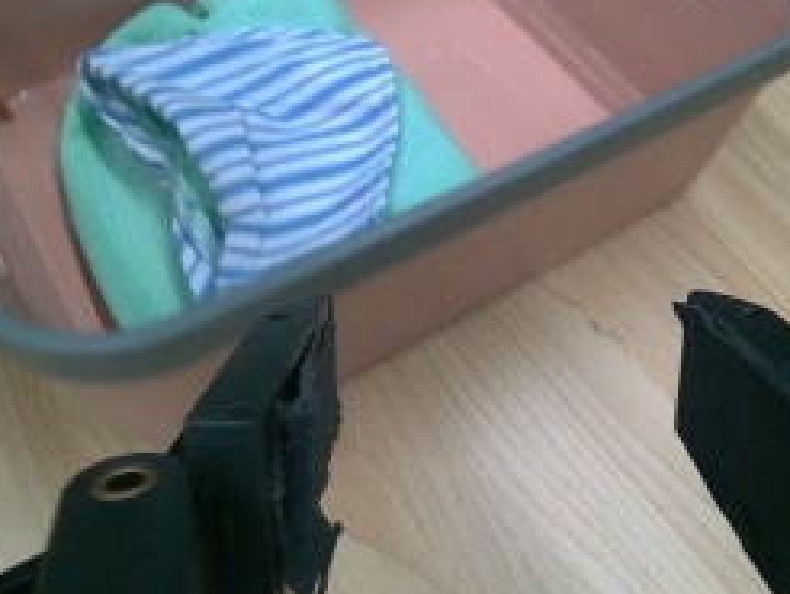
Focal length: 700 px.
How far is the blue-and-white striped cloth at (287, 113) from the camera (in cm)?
25.3
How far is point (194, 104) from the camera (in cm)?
23.5
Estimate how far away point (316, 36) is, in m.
0.268
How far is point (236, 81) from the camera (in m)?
0.256
